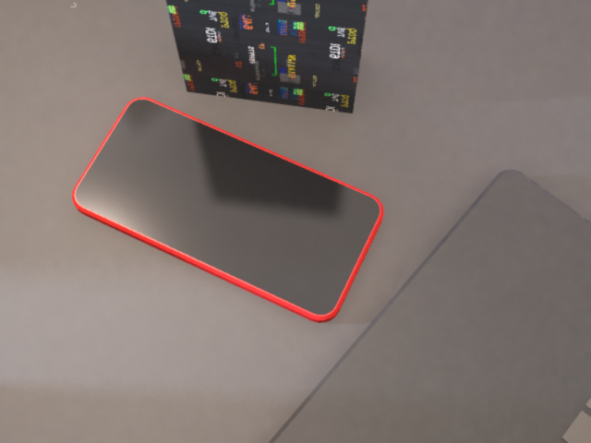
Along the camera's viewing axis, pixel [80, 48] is forty-seven centimetres out.
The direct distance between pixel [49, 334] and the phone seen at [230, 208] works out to eleven centimetres.
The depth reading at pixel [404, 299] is forty-one centimetres.
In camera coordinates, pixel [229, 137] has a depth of forty-four centimetres.
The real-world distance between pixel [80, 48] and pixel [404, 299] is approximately twenty-three centimetres.
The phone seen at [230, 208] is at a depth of forty-three centimetres.
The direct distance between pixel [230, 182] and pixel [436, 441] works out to sixteen centimetres.
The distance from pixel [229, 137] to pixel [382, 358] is fourteen centimetres.
